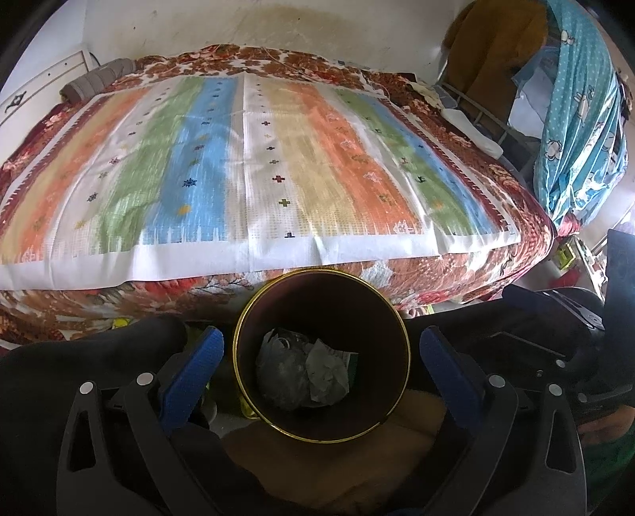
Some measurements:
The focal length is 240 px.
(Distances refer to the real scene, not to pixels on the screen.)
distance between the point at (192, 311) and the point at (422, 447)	42.4 centimetres
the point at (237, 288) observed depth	32.4 centimetres
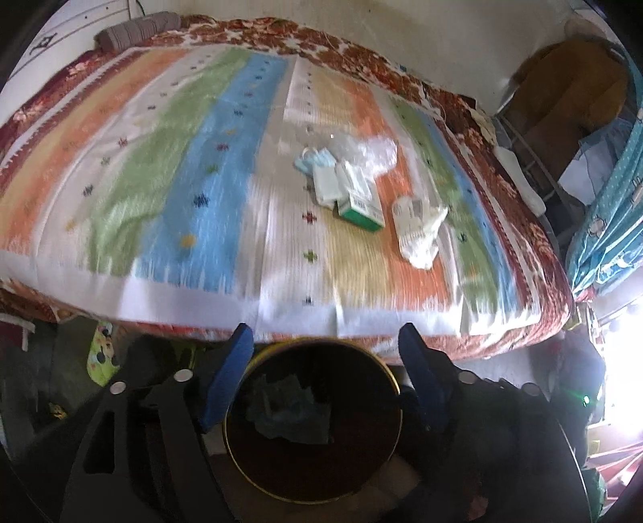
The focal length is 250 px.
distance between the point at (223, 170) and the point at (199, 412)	32.6 centimetres
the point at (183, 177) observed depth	28.5 centimetres
